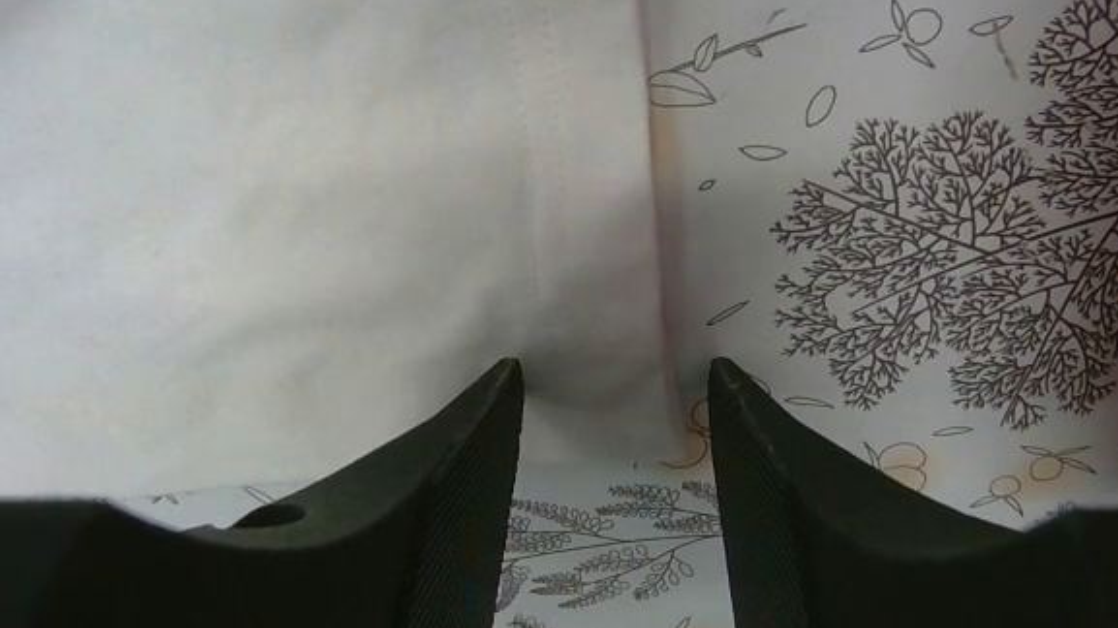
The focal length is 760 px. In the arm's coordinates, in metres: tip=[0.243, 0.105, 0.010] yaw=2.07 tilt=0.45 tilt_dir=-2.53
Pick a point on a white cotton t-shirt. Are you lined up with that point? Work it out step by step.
White cotton t-shirt: at (324, 144)
Going straight down, the gripper lands at: (614, 370)
Offset right in the picture ≈ -0.050 m
Offset up in the picture ≈ 0.046 m
Picture right, in the arm's axes = (cos(yaw), sin(yaw)) = (cos(2.07), sin(2.07)) = (-0.479, 0.878)
Picture up, in the arm's axes = (-sin(yaw), cos(yaw)) = (-0.878, -0.479)
Move = offset right × picture right + offset up × picture up = -0.050 × (-0.479, 0.878) + 0.046 × (-0.878, -0.479) = (-0.016, -0.066) m
Goal = tip + move = (0.243, 0.105) + (-0.016, -0.066) = (0.227, 0.039) m
Distance to move = √((-0.016)² + (-0.066)²) = 0.068 m
Lined up (within 0.02 m)? 0.068 ≥ 0.02, so no
